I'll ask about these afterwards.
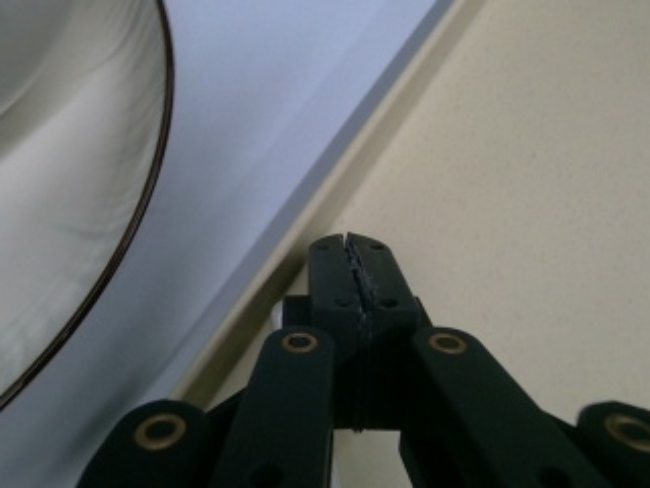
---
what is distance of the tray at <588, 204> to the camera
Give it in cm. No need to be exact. about 14 cm
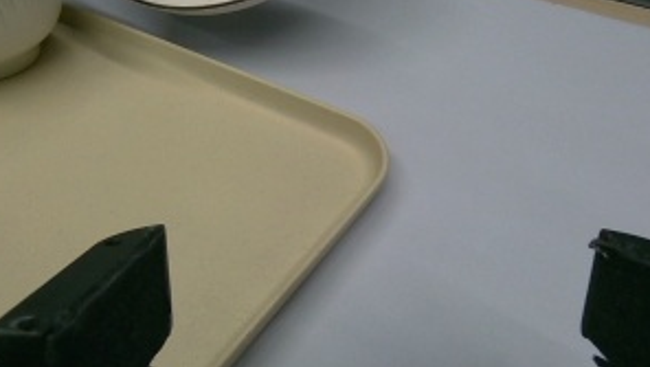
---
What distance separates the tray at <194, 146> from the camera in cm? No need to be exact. about 24 cm
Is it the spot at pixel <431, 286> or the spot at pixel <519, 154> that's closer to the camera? the spot at pixel <431, 286>
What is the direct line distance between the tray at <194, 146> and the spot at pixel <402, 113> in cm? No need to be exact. about 11 cm
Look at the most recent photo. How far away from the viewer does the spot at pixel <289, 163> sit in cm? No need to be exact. about 23 cm
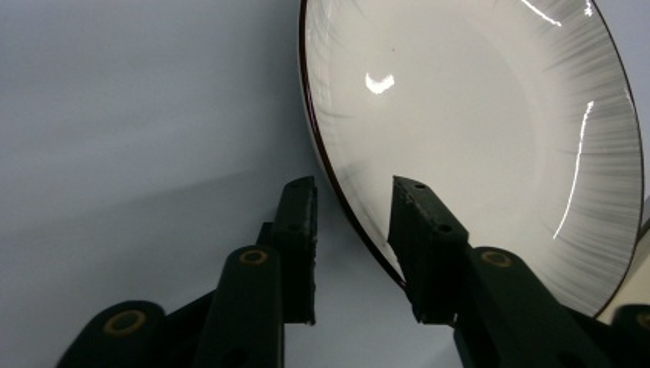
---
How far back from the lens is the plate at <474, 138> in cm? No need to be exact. about 15 cm
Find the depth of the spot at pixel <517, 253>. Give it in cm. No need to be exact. about 15 cm
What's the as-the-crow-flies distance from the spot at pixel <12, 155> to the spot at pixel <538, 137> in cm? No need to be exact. about 21 cm
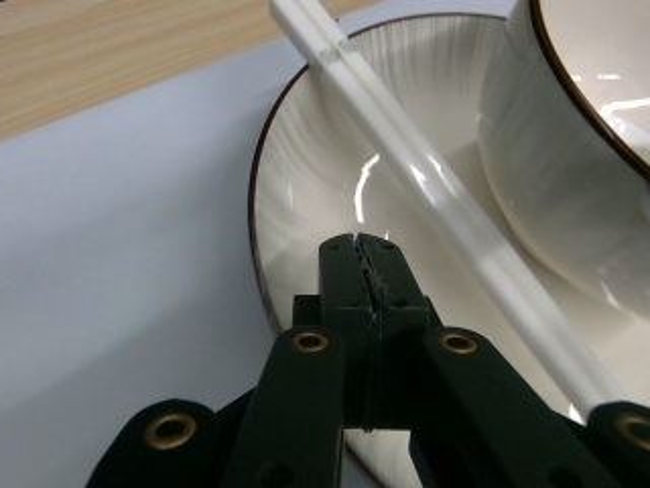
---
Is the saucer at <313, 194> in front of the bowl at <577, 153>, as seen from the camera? no
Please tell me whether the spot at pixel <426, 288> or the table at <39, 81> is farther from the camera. the table at <39, 81>
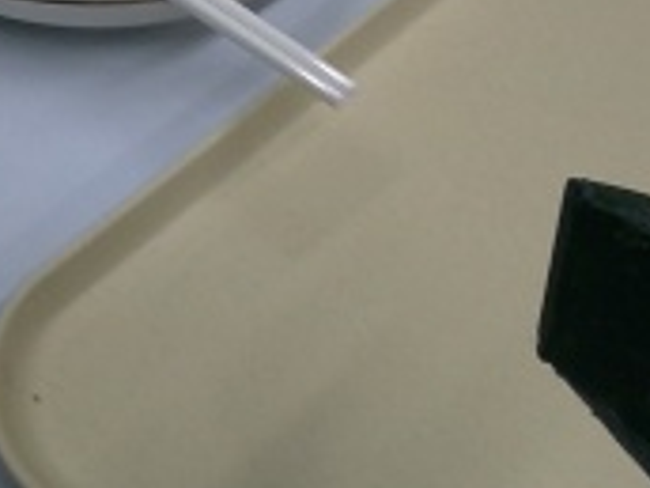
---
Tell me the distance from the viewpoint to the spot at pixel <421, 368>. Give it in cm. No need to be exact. about 20 cm
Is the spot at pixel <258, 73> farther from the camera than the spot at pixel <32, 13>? yes
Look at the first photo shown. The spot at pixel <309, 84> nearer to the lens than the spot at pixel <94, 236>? no
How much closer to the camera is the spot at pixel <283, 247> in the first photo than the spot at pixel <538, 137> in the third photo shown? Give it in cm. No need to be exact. 6 cm
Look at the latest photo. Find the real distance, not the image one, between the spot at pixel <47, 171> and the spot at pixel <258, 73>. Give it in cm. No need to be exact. about 7 cm
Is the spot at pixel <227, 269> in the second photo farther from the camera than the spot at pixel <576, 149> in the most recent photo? no
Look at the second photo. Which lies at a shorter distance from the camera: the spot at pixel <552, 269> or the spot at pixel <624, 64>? the spot at pixel <552, 269>
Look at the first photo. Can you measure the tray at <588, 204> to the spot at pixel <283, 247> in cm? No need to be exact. about 9 cm
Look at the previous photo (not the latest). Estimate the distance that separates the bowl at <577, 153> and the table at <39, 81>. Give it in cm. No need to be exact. about 20 cm
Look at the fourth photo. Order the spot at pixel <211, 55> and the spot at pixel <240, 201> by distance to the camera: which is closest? the spot at pixel <240, 201>
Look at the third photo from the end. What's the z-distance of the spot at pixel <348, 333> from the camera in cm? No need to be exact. about 12 cm
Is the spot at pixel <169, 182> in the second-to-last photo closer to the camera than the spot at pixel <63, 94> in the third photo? no
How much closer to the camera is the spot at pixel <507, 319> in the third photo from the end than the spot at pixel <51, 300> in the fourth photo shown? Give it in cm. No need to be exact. 7 cm
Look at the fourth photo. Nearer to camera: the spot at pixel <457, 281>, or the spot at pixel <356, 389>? the spot at pixel <356, 389>
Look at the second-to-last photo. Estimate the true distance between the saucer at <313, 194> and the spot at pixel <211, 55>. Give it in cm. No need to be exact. about 11 cm
